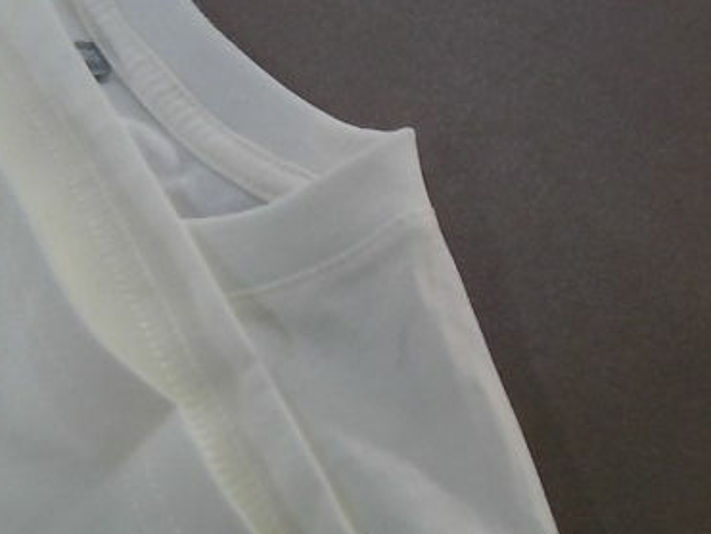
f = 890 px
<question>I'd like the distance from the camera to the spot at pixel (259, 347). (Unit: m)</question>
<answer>around 0.196m</answer>
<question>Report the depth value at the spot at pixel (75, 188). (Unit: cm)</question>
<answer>around 22.9cm</answer>
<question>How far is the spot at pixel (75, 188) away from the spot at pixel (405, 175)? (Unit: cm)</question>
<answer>around 8.4cm</answer>
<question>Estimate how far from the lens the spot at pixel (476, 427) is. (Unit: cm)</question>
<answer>around 17.3cm</answer>
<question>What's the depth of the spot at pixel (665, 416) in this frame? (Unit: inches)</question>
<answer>around 6.7in</answer>
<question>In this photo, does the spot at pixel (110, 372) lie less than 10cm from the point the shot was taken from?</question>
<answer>no</answer>
